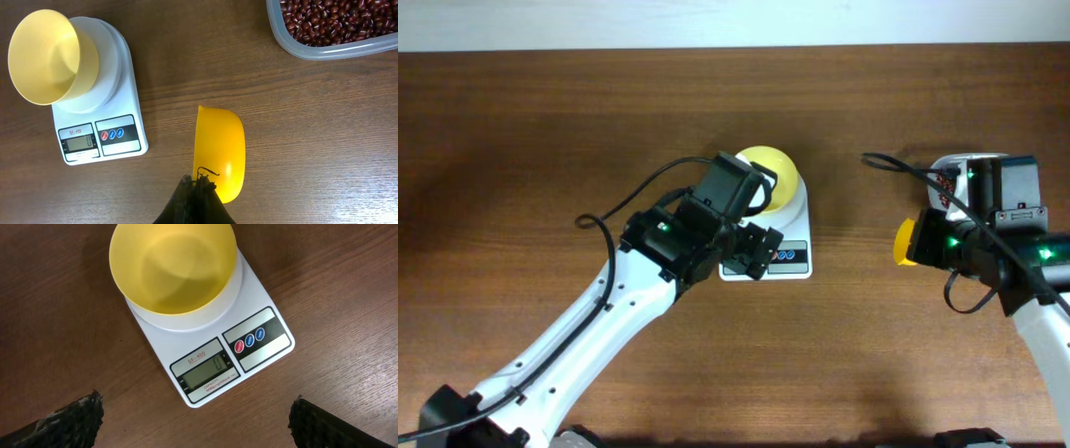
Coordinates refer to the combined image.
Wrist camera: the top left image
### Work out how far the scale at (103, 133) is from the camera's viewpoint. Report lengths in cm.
Maybe 30.7 cm.

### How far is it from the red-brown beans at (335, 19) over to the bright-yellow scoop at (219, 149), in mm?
Approximately 205 mm.

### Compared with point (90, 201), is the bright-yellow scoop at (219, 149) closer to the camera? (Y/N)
Y

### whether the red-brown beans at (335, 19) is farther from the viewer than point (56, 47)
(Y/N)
N

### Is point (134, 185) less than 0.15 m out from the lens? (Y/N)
N

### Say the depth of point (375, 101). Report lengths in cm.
23.6 cm, roughly.

